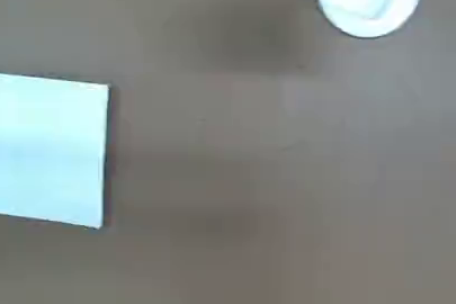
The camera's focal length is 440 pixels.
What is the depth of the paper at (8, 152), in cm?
66.2
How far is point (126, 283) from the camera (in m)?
0.664
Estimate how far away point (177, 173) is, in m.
0.642
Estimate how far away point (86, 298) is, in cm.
67.0
